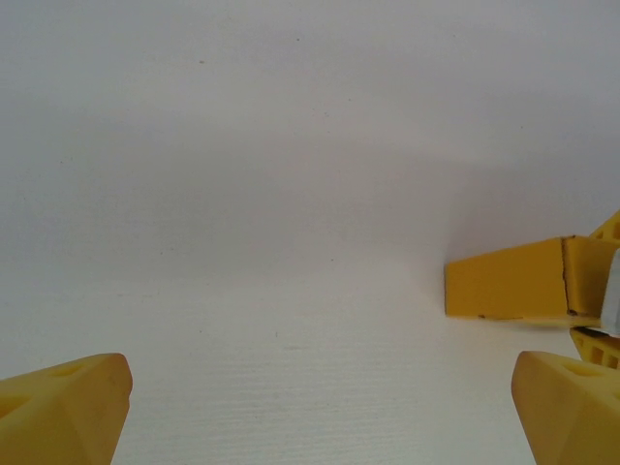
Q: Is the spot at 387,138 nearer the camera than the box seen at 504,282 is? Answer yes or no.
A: No
